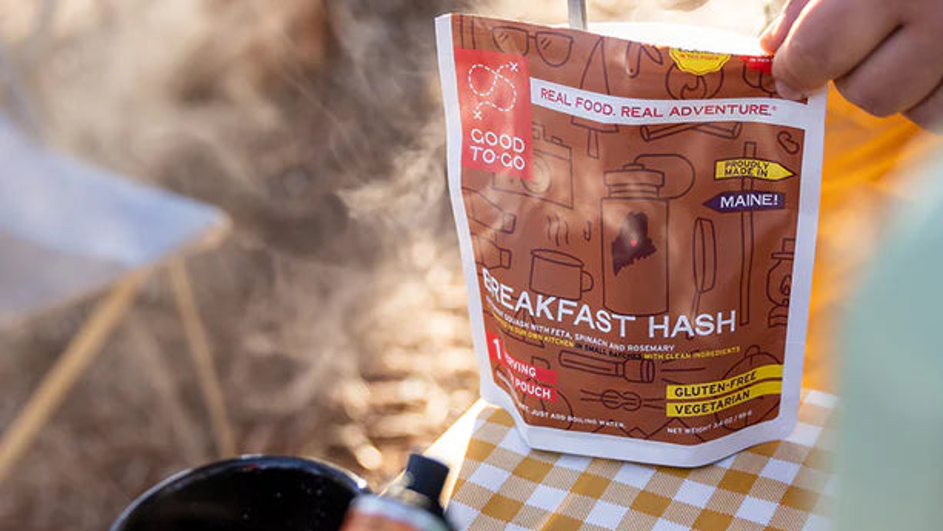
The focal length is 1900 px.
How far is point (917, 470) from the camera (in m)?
0.464
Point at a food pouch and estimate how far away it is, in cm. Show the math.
Position in the image: (631, 233)
Opposite edges: (566, 30), (705, 460)
Apparent size = sqrt((705 - 566)**2 + (460 - 30)**2) = 452 px
True size ~ 18.1 cm
Distance = focal length * true size / apparent size = 1900 * 18.1 / 452 = 76.1 cm
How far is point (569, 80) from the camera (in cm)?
73.8
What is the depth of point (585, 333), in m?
0.776
